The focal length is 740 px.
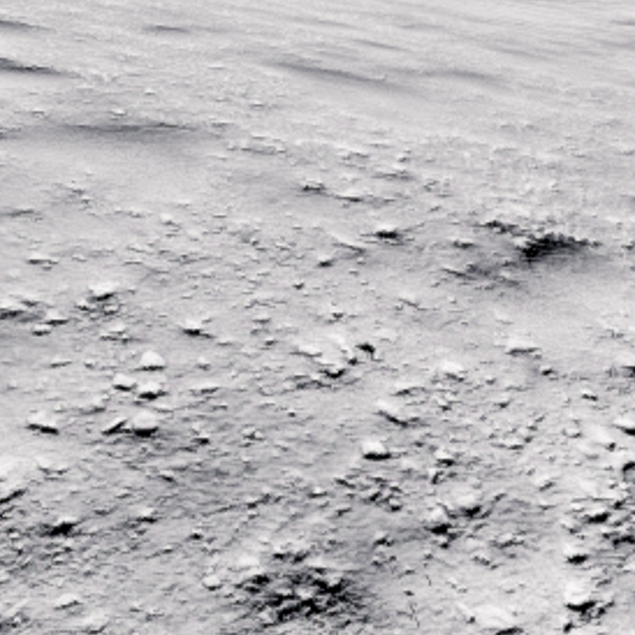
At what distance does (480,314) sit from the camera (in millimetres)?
2976

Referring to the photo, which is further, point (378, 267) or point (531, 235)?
point (531, 235)

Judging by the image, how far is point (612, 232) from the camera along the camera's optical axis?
3929 mm

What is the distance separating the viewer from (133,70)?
5069mm

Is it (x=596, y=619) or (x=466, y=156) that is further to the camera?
(x=466, y=156)

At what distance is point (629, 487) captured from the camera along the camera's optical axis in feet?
7.17

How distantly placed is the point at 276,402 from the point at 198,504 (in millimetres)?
466

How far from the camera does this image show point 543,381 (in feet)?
8.66

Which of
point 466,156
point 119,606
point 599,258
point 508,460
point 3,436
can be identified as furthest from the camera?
point 466,156

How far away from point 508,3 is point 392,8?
6587 millimetres

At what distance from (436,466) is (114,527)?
0.89 meters

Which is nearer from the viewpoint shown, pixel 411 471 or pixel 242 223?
pixel 411 471

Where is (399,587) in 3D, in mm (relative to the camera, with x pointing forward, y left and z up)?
(1819, -214, -670)

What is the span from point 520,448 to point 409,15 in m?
9.48

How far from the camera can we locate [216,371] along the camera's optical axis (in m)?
2.43

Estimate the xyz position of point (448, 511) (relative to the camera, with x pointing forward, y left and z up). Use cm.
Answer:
(205, -38, -55)

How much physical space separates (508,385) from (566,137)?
12.1 ft

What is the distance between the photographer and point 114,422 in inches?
86.1

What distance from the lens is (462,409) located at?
2442 millimetres

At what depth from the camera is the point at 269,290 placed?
9.44ft

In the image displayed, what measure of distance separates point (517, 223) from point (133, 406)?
2338 mm

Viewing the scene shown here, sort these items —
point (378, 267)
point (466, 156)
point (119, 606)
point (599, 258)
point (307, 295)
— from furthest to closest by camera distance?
point (466, 156), point (599, 258), point (378, 267), point (307, 295), point (119, 606)

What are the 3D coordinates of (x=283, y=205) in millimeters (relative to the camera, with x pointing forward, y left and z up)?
(3511, 123, 516)
